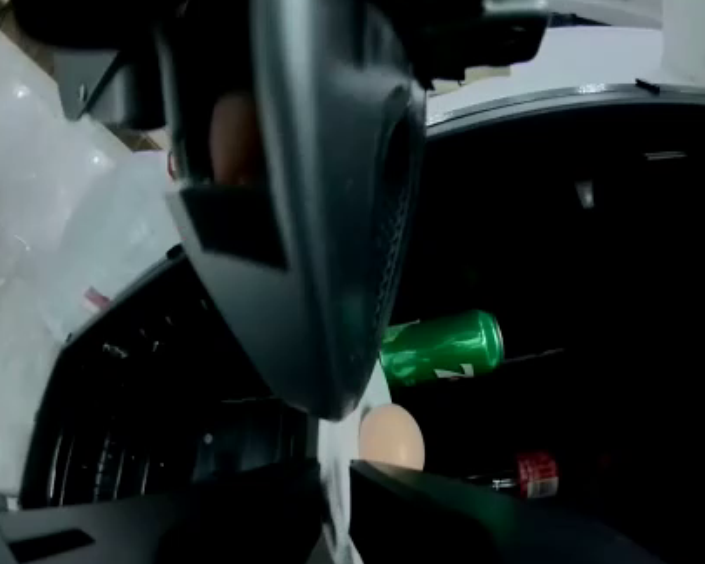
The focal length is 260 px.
Where along the depth axis is the spot at pixel (456,362), counting from the camera, in cm? Answer in JSON.
Answer: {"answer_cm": 21.1}
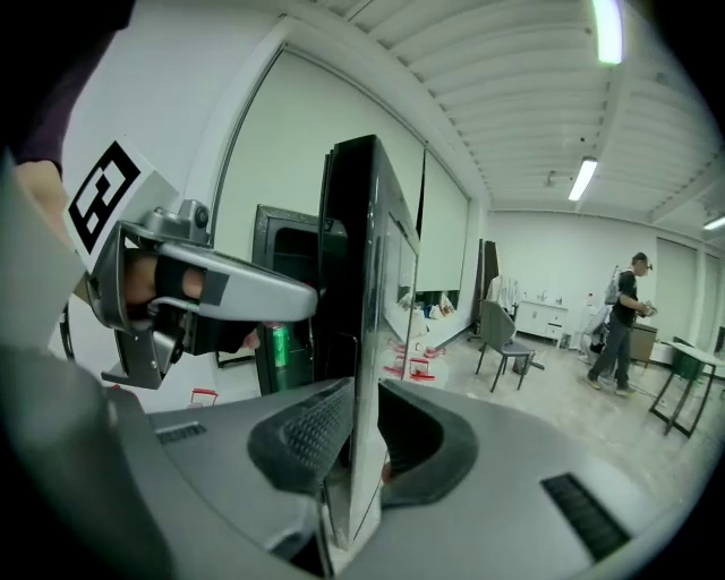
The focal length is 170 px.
Where along the depth axis is the spot at pixel (427,244), counting from the camera, in cm? Answer in JSON.
Answer: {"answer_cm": 189.9}
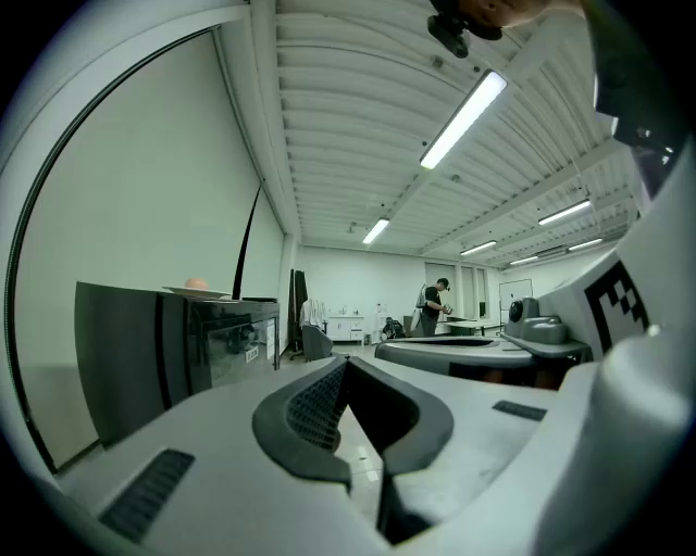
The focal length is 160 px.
Where along the depth axis is the spot at pixel (483,272), counting from the camera, in cm? Answer in JSON.
Answer: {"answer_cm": 484.8}
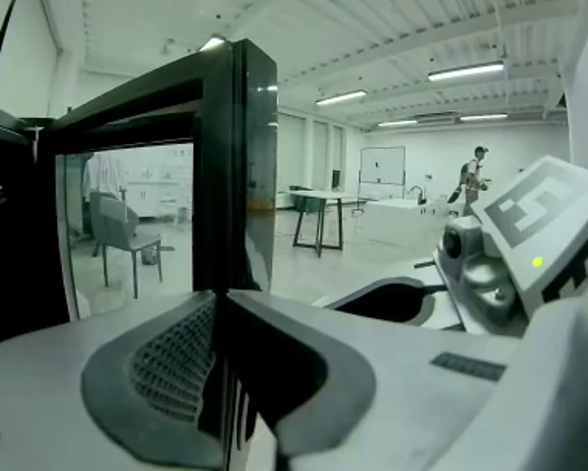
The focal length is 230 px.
Where along the depth axis is the spot at pixel (256,16), counting from the camera, in cm? Answer in JSON.
Answer: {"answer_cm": 180.4}
